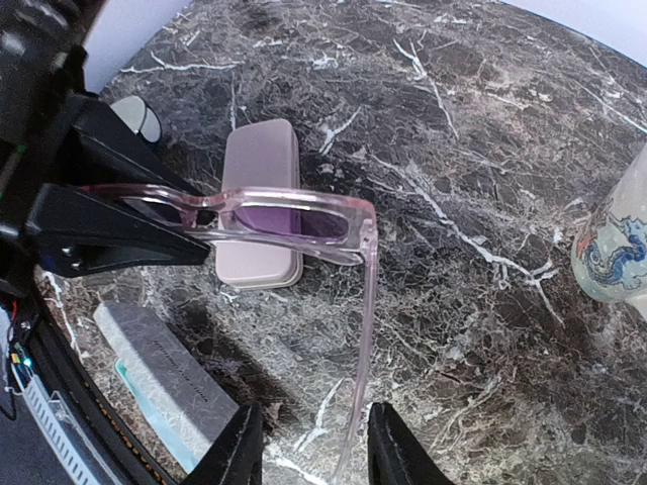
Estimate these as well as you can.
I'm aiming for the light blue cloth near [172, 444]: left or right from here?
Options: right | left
left
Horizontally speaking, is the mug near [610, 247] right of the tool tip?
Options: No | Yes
Yes
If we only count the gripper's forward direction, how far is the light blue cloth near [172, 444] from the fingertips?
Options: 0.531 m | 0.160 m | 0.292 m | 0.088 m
0.088 m
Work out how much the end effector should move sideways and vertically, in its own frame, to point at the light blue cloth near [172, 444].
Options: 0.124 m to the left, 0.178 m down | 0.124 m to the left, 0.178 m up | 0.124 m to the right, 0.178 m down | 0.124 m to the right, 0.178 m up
0.124 m to the left, 0.178 m down
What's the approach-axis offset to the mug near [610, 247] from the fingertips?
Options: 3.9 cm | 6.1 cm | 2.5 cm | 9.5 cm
9.5 cm
